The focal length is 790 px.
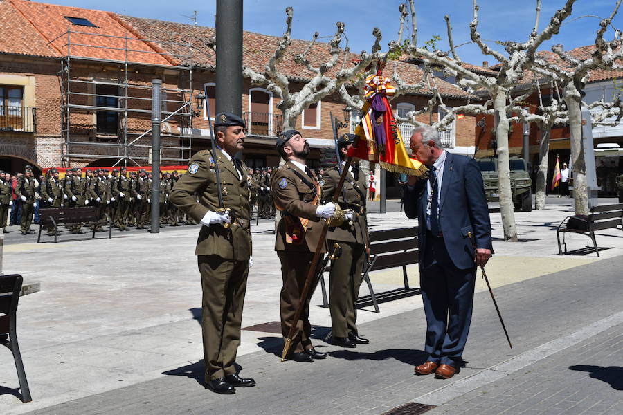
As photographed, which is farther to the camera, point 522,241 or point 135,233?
point 135,233

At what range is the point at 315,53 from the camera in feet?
150

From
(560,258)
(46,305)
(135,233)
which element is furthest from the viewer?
(135,233)

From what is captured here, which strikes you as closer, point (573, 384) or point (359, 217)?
point (573, 384)

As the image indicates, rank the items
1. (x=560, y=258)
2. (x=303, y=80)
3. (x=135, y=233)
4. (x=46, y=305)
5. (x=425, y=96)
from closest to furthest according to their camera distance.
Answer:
1. (x=46, y=305)
2. (x=560, y=258)
3. (x=135, y=233)
4. (x=303, y=80)
5. (x=425, y=96)

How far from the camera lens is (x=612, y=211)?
16.1 m

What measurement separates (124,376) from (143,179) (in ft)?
62.4

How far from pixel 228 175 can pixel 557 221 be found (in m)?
19.3

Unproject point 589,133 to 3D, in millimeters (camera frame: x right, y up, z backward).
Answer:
(6895, 1846, -19641)

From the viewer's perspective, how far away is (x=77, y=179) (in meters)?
22.8

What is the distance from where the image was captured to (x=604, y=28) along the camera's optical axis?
18.3 m

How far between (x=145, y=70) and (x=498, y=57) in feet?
73.0

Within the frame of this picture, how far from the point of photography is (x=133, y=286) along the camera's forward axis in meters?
10.9

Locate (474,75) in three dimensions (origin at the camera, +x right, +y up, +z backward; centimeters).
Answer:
(368, 299, -1788)

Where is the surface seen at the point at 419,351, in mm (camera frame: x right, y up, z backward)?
(934, -1245, -6828)

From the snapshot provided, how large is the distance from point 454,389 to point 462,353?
555mm

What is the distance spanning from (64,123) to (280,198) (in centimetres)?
2944

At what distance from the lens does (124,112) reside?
3503 centimetres

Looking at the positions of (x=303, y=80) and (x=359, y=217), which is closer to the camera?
(x=359, y=217)

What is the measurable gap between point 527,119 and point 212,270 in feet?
88.0

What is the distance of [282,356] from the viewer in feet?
22.0

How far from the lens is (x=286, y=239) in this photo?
6582 millimetres

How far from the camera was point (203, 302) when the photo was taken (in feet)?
18.9
